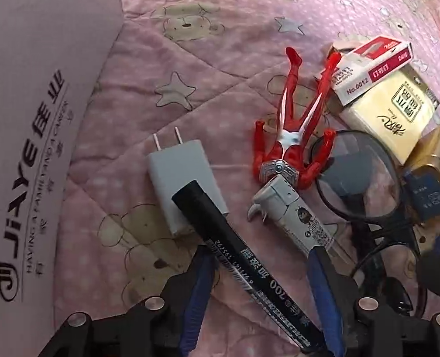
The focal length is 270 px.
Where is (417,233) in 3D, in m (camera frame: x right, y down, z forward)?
(0.140, 0.039, 0.150)

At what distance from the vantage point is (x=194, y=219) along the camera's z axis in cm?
11.3

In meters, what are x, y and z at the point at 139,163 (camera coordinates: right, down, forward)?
(-0.046, -0.008, 0.149)

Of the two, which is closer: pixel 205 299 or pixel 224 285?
pixel 205 299

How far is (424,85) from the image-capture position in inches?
6.06

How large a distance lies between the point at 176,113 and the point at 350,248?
0.136m

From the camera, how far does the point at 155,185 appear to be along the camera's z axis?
13.0 centimetres

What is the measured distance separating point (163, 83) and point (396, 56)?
0.162 metres

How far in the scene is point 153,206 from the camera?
0.141 m

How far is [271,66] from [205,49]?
5.3 centimetres

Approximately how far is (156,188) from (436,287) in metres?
0.144

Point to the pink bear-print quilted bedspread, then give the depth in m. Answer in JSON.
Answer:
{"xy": [244, 19], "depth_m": 0.209}

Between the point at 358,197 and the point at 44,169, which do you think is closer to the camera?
the point at 44,169

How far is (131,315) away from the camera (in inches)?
2.87

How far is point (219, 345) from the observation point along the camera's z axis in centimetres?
11.8

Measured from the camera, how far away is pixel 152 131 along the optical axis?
0.516 ft

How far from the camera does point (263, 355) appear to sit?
0.387 feet

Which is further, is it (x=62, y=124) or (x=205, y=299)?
(x=62, y=124)
